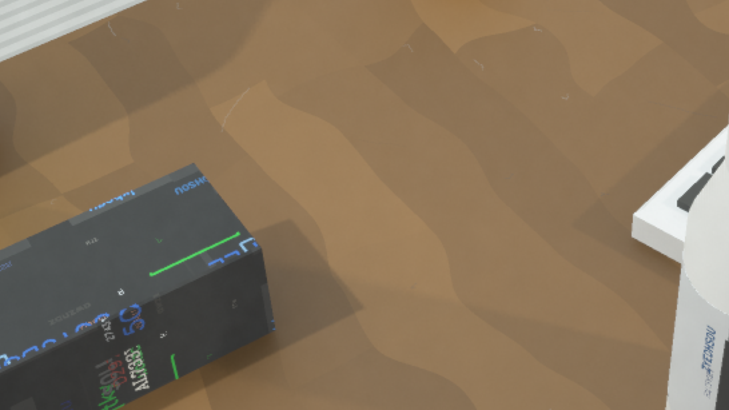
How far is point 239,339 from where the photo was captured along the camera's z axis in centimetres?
48.1

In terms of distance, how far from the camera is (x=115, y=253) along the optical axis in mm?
463

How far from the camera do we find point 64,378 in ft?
1.48

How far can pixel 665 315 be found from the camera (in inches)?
18.97

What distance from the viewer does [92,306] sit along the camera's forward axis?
448 millimetres

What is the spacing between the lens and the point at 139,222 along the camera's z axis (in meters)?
0.47

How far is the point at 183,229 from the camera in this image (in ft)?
1.53

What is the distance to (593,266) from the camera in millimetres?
498

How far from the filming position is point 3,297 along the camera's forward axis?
0.45m
